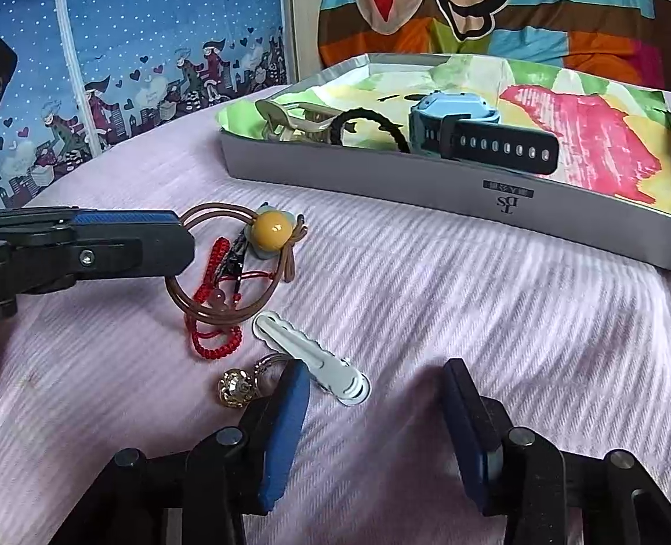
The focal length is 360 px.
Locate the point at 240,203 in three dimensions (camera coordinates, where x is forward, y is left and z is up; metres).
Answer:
(0.201, 0.056, 0.040)

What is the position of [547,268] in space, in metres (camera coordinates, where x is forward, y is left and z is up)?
(0.126, -0.085, 0.002)

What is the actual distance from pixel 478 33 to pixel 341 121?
1215 mm

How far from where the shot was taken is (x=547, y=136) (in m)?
0.114

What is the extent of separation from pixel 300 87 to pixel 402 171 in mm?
182

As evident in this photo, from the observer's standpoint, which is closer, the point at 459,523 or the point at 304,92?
the point at 459,523

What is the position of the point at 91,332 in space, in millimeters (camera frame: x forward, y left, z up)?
(133, 111, -26)

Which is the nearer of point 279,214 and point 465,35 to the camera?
point 279,214

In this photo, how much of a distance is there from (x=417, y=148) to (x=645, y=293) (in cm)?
14.3

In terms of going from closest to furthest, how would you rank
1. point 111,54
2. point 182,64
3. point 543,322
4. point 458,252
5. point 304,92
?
point 543,322 → point 458,252 → point 304,92 → point 111,54 → point 182,64

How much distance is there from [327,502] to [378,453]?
0.89 inches

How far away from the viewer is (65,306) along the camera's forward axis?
14.5cm

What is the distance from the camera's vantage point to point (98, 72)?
23.86 inches

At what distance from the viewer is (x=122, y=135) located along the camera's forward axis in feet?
2.385

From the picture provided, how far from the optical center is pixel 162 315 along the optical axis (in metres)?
0.146

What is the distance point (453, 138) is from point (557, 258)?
7.1cm

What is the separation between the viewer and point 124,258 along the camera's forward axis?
0.102 metres

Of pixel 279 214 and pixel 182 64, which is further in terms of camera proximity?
pixel 182 64

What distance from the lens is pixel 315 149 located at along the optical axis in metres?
0.181

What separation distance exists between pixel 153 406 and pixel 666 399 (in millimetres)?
182

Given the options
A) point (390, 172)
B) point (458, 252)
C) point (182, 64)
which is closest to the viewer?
point (458, 252)

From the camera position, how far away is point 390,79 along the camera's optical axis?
0.345 m

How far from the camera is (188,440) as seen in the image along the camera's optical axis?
0.359ft
